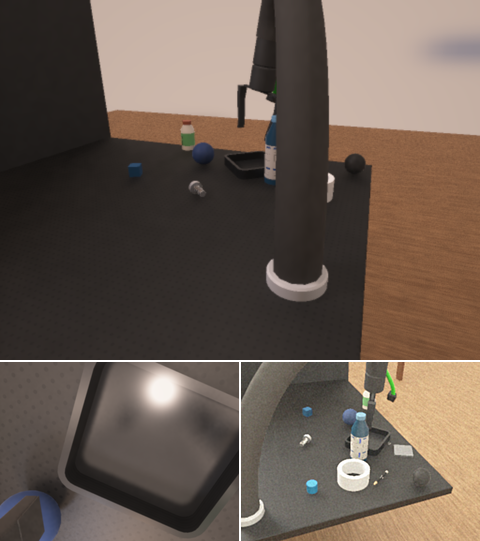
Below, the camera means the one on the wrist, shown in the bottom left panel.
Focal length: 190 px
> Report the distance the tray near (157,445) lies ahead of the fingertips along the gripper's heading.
9.9 centimeters
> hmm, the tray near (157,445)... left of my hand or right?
right
